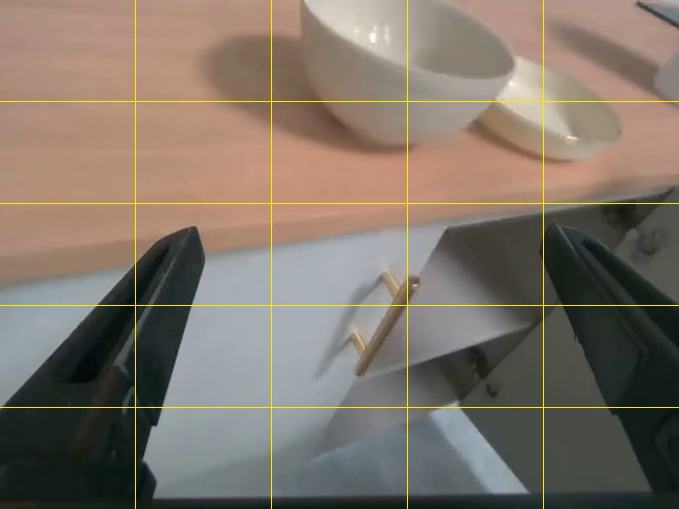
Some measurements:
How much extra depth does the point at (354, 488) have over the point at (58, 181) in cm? 70.6 cm
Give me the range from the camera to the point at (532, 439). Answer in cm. 83.7 cm
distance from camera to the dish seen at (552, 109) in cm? 45.5 cm
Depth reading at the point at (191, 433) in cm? 44.6 cm
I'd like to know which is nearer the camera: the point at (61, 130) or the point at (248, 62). the point at (61, 130)
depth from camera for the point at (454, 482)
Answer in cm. 97.2 cm
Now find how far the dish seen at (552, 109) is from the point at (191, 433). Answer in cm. 48.1 cm
